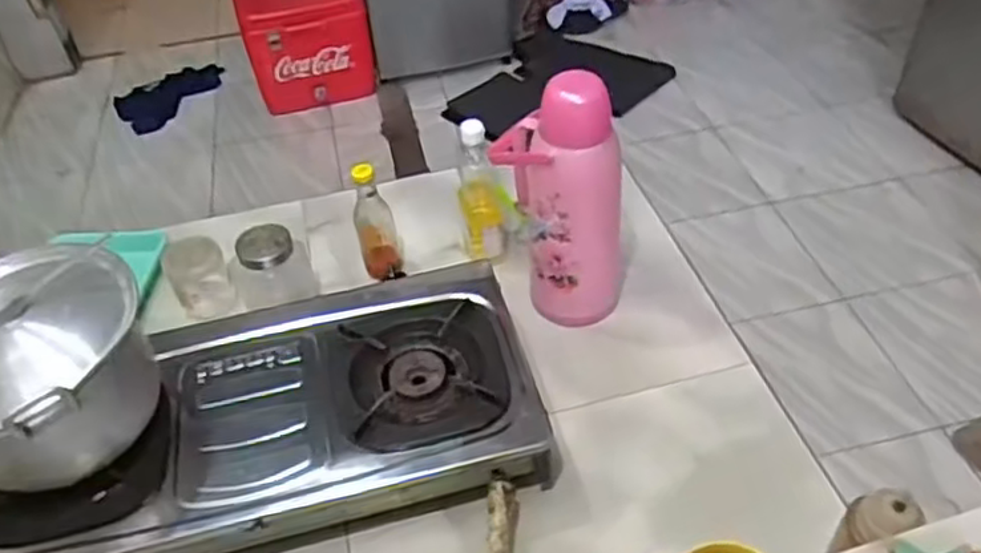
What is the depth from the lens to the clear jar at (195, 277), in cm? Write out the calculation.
Edges: (183, 237), (211, 318)
Real size across the view: about 13.5 cm
Size in pixels = sqrt((211 - 183)^2 + (318 - 237)^2) = 86 px
Focal length: about 790 px
Distance = focal length * real size / size in pixels = 790 * 13.5 / 86 = 124.0 cm
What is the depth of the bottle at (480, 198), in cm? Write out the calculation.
Edges: (480, 120), (479, 259)
Real size across the view: about 21.7 cm
Size in pixels = sqrt((480 - 479)^2 + (259 - 120)^2) = 139 px
Distance = focal length * real size / size in pixels = 790 * 21.7 / 139 = 123.3 cm
